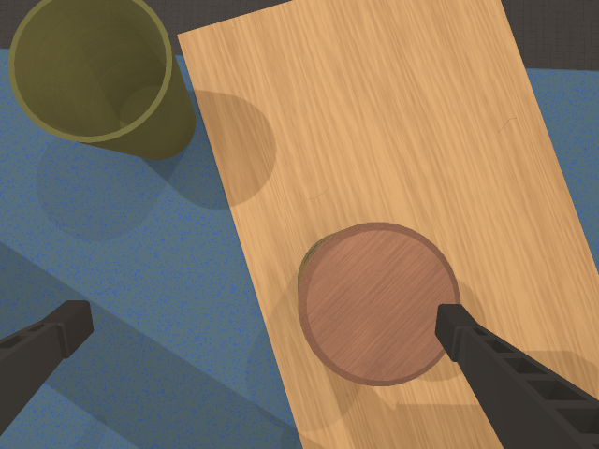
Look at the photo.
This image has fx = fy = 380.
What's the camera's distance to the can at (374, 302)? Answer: 0.167m
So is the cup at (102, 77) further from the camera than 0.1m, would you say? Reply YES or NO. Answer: YES
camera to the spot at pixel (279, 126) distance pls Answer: 0.284m
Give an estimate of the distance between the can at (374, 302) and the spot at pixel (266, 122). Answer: 0.172m
